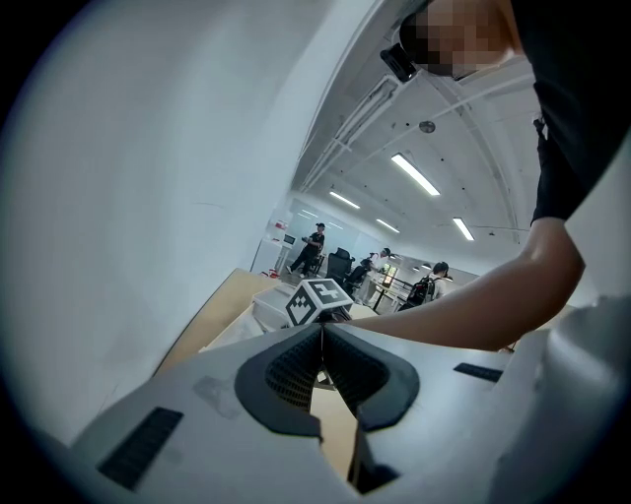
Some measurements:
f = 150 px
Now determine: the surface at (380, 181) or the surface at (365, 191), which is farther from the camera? the surface at (365, 191)
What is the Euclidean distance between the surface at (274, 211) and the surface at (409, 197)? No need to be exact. 4.3 metres
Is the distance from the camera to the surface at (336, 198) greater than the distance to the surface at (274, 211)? yes
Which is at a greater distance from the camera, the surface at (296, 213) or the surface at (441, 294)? the surface at (296, 213)
